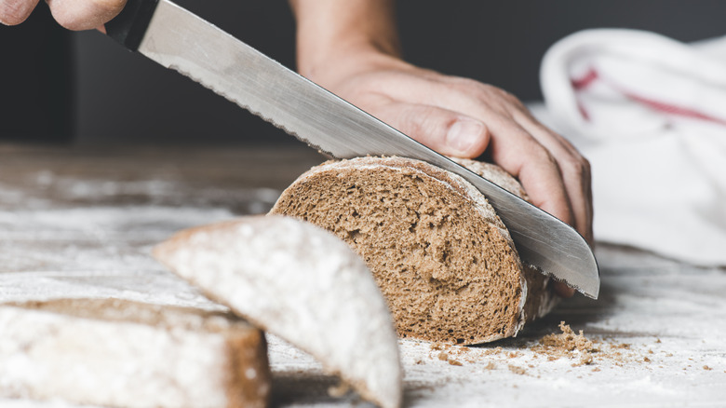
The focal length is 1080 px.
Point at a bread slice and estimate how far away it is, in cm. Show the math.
Pixel: (427, 244)
Edges: (313, 169), (533, 317)
Span in pixels = sqrt((533 - 313)^2 + (317 - 169)^2) = 265 px
Real span: about 11.5 cm
Depth = focal length * real span / span in pixels = 1080 * 11.5 / 265 = 46.9 cm
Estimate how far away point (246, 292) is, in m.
0.365
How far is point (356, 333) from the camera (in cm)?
36.8
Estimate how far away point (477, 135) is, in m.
0.501
